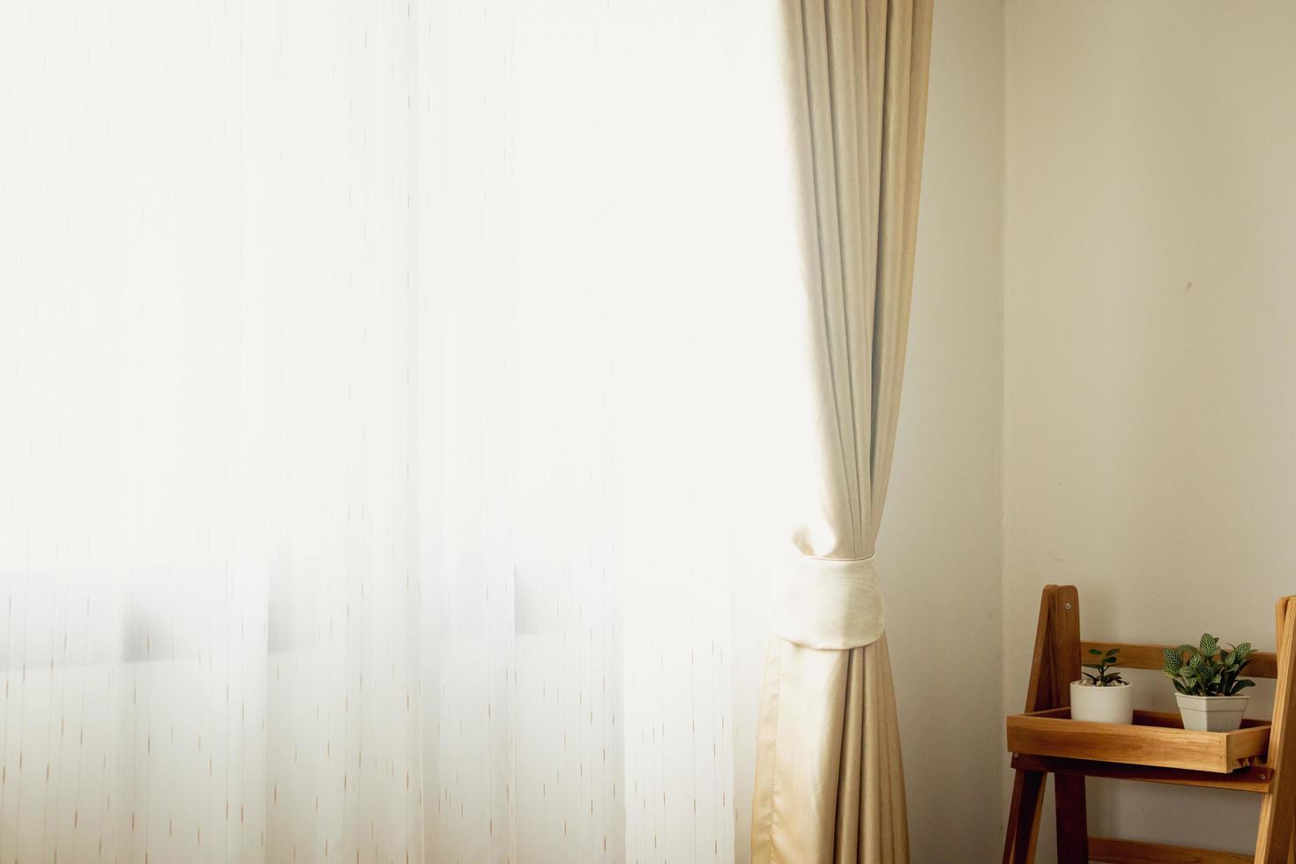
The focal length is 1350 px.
Input: What distance is the point at [1284, 534] from the camera at? A rough figure will do. Write numbers in words.
Output: two hundred thirteen centimetres
Input: Estimate the real-world distance between the wooden tray at [1138, 740] and the curtain tieback at [829, 602]. A rough figure will do. Write numbers in words.
Output: forty-eight centimetres
Input: Is the point at [318, 160] nearer to the camera than the wooden tray at [1138, 740], or the other way round?
Output: the point at [318, 160]
Input: Answer this for the image: the point at [198, 569] closer to the camera than the curtain tieback at [829, 602]? True or false?
Output: true
Input: Is the point at [1038, 16] out past 100 centimetres from the camera? True or false?
Output: true
Input: Less than 100 centimetres between the lens and the potted plant at [1210, 683]? True or false?
Output: false
